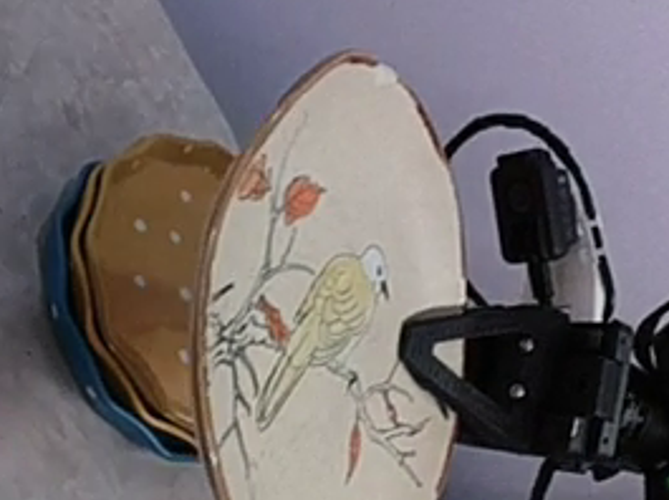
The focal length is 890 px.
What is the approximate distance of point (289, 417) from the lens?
0.29m

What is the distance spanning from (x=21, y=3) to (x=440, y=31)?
32.8 cm

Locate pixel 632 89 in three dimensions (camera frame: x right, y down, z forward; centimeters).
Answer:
(23.1, -12.1, 65.7)

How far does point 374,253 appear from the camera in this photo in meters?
0.35

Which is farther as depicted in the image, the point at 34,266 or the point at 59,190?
the point at 59,190

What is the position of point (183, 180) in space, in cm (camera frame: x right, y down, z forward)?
(-8.9, -4.1, 52.2)

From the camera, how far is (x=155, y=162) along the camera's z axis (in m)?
0.50

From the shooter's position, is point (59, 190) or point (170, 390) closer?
point (170, 390)

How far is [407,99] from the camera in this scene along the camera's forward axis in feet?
1.12

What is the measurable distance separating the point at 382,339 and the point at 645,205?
40.0 centimetres

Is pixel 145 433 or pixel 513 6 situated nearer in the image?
pixel 145 433

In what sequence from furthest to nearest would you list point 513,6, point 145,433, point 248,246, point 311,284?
point 513,6, point 145,433, point 311,284, point 248,246

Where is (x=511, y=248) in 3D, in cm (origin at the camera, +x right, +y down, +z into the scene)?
(9.4, -0.1, 46.8)

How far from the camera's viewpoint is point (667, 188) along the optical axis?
0.67 meters

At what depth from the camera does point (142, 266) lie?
47.1 cm

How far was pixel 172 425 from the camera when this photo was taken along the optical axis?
0.46m

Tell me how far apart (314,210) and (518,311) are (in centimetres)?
14.2

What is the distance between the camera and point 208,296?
0.24m

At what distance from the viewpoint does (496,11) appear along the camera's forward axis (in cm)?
67.7

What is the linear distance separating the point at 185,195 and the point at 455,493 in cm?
44.9

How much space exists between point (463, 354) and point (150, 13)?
0.40 m

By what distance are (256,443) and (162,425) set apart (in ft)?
0.64

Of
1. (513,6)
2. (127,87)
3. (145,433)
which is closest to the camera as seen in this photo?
(145,433)
